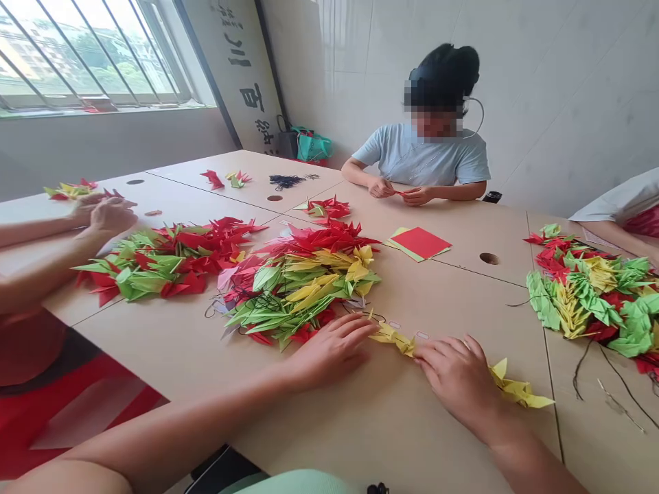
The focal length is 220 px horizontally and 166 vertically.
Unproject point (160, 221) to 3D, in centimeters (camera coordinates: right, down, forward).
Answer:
(-47.7, -9.8, 67.5)

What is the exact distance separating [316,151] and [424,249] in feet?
5.739

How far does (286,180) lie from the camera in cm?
90.1

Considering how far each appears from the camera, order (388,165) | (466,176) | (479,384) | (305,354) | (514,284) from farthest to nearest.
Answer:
(388,165) > (466,176) > (514,284) > (305,354) > (479,384)

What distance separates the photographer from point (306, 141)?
1831 mm

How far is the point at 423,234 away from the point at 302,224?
1.177 feet

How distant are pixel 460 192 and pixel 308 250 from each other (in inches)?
26.70

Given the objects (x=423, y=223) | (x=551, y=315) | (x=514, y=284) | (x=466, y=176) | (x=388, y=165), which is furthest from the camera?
(x=388, y=165)

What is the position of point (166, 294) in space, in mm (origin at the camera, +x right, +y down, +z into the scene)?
(-309, 122, 450)

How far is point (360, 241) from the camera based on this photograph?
50.6 cm

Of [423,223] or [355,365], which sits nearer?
[355,365]

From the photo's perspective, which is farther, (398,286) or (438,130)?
(438,130)

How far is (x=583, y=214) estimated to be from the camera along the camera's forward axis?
0.676m

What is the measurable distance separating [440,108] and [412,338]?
895mm

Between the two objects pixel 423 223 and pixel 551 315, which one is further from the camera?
pixel 423 223

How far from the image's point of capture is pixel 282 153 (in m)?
1.978

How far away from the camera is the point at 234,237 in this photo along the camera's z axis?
0.556 meters

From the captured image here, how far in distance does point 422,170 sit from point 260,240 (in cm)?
71.1

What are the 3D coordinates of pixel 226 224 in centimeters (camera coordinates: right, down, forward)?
(-27.5, -8.2, 62.1)

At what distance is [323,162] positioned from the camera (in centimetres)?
203.8

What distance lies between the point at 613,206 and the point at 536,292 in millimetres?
595

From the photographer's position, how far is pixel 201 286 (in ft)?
1.525

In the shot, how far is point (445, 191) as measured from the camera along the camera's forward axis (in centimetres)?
72.0
